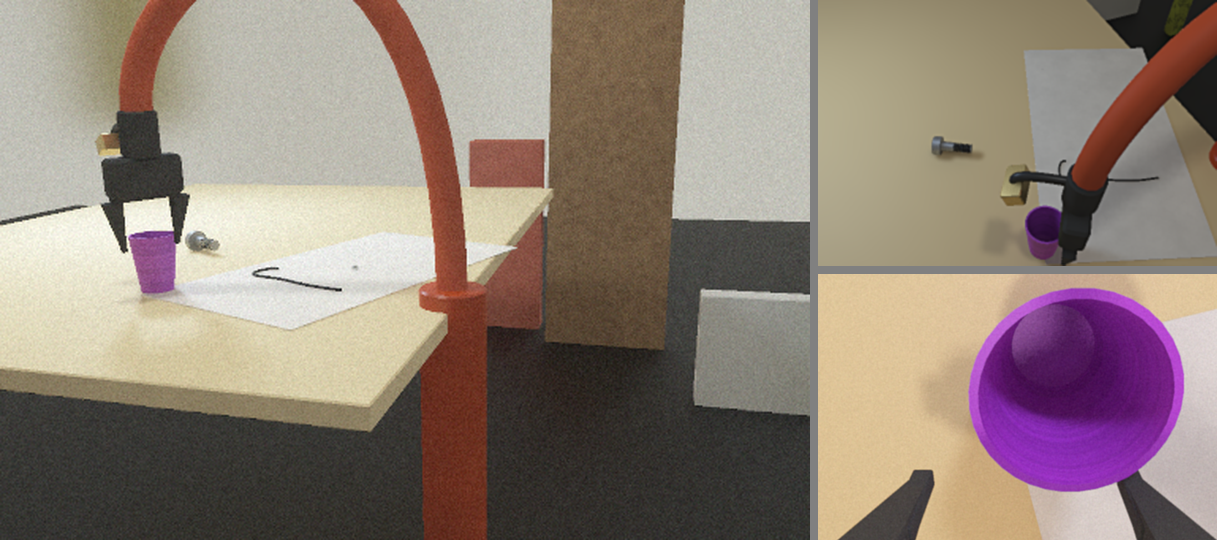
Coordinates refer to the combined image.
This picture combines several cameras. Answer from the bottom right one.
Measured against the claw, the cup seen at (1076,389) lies right.
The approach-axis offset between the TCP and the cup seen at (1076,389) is 6 centimetres.
